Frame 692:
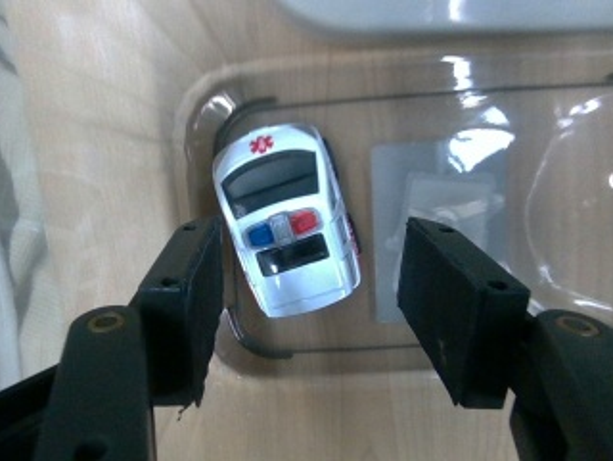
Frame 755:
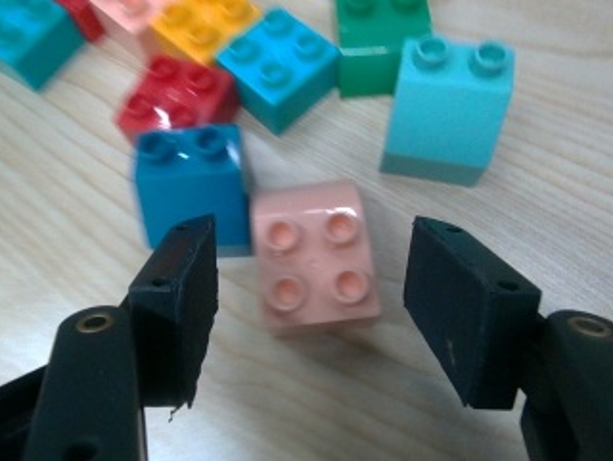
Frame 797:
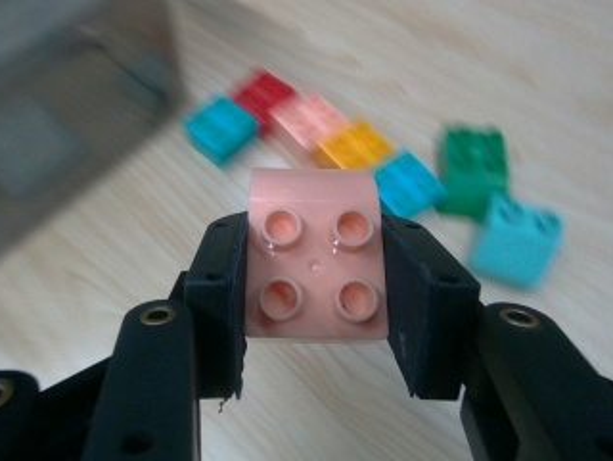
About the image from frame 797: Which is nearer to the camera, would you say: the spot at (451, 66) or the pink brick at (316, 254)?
The pink brick at (316, 254) is the nearer one.
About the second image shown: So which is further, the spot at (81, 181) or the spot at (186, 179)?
The spot at (81, 181) is the farther one.
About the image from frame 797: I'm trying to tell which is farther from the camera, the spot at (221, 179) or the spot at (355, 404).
It's the spot at (221, 179).
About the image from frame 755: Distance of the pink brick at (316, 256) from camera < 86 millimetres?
nope
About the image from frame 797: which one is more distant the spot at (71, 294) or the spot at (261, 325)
It would be the spot at (71, 294).
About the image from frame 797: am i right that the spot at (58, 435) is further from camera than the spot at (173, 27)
nope
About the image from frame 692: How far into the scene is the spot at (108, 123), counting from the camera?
It's 153 millimetres away.
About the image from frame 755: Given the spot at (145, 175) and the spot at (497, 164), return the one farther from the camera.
It would be the spot at (497, 164).
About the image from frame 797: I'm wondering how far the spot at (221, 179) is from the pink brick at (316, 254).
approx 155 millimetres
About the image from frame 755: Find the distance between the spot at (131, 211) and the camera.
It's 144 millimetres away.
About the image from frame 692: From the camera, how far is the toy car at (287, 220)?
Estimated at 134 millimetres.
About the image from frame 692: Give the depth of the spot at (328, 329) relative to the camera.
The depth is 172 millimetres.
